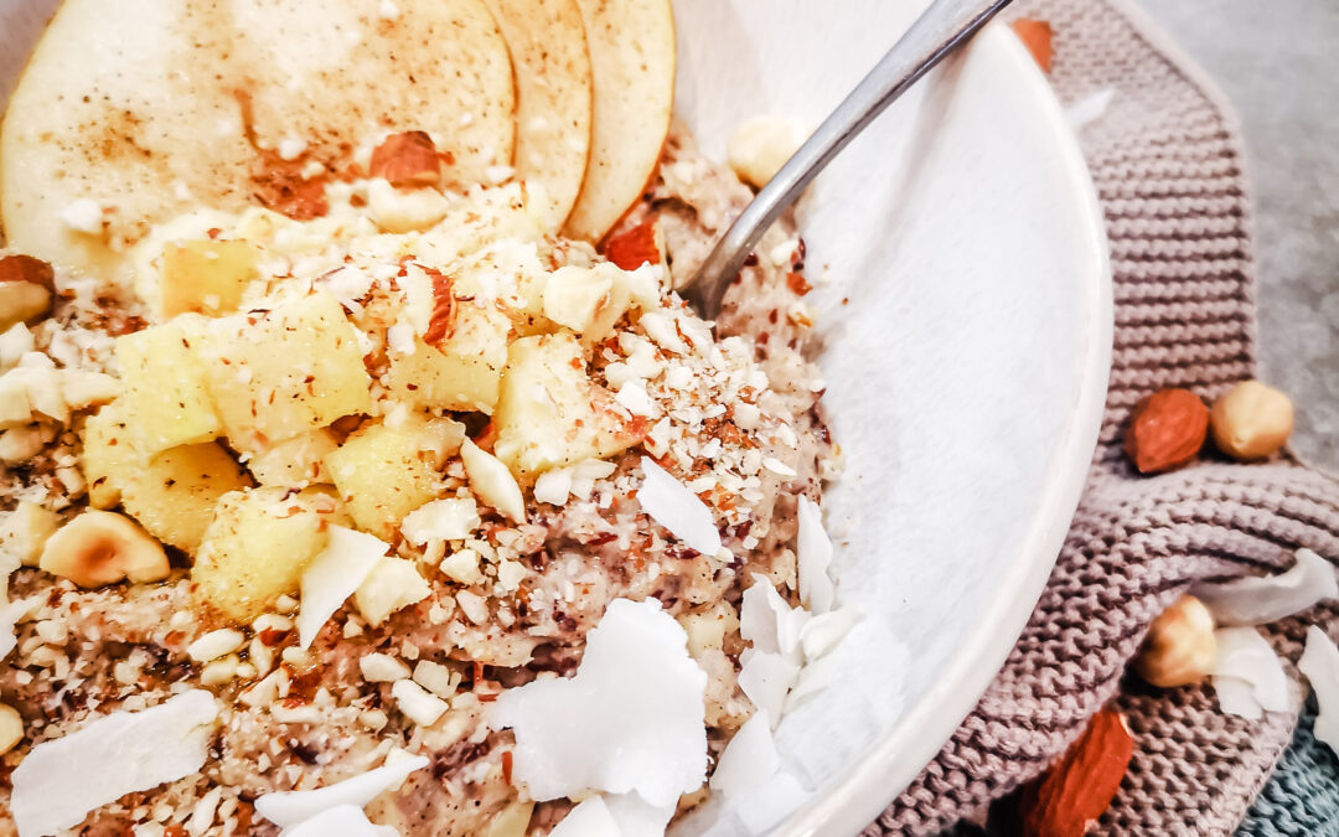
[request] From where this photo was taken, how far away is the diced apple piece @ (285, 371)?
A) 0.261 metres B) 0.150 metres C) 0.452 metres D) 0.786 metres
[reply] B
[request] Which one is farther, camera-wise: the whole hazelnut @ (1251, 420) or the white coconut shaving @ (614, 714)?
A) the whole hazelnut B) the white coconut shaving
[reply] A
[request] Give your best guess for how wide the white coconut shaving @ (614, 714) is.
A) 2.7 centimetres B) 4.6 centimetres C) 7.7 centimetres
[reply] A
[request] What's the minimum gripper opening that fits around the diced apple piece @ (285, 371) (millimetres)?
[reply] 21 millimetres
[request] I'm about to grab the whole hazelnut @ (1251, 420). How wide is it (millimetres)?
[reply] 14 millimetres
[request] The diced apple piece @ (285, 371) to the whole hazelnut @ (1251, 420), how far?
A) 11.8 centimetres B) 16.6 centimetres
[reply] B
